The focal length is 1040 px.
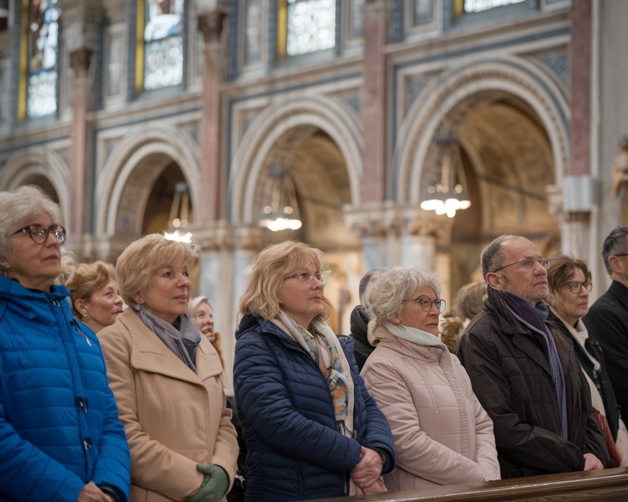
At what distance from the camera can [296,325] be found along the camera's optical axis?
3331 mm

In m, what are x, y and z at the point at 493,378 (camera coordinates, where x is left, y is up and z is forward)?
(-0.65, -0.46, 3.73)

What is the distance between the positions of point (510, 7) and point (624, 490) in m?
10.2

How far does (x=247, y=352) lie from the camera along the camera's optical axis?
10.6 feet

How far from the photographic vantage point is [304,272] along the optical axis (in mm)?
3404

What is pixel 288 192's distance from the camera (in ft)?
58.8

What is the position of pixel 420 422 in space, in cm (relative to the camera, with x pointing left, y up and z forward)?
(-36, -59, 352)

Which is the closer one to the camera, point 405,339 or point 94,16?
point 405,339

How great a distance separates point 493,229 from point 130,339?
1439cm

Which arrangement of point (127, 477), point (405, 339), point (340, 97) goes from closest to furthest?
point (127, 477)
point (405, 339)
point (340, 97)

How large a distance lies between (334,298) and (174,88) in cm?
440

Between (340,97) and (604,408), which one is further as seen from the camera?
(340,97)

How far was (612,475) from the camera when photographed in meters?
3.32

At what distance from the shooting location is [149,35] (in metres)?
17.5

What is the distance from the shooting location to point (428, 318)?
12.0ft

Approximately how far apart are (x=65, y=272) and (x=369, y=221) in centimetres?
974

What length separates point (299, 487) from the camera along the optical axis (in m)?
3.14

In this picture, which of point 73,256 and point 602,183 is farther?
point 602,183

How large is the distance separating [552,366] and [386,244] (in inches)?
391

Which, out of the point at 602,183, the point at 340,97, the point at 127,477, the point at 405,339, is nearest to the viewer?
the point at 127,477

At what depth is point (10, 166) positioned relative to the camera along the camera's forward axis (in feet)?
65.1

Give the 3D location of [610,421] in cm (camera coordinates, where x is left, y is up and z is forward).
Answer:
(-119, -69, 415)

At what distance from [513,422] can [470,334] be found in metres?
0.39
